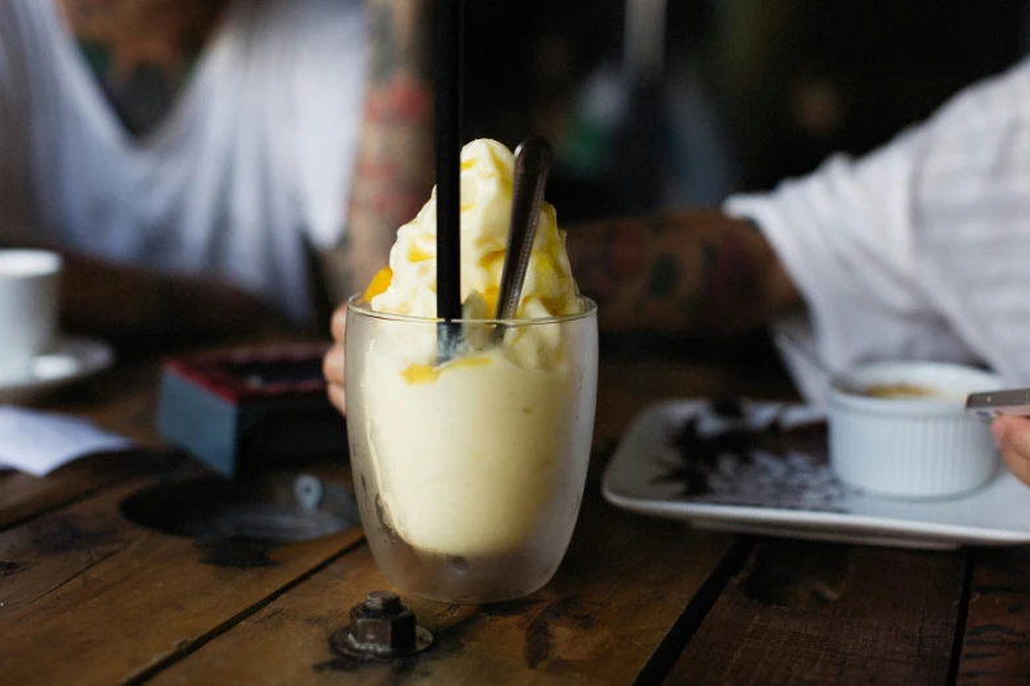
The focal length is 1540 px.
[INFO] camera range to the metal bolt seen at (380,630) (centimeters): 57.1
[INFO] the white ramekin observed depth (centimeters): 72.6
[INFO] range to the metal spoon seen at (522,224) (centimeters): 57.4
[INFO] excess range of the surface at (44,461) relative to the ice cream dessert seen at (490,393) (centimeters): 19.3
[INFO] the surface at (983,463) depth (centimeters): 73.3
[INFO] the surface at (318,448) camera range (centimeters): 80.9
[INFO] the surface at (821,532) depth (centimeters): 69.3
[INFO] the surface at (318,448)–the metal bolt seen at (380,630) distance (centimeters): 24.9
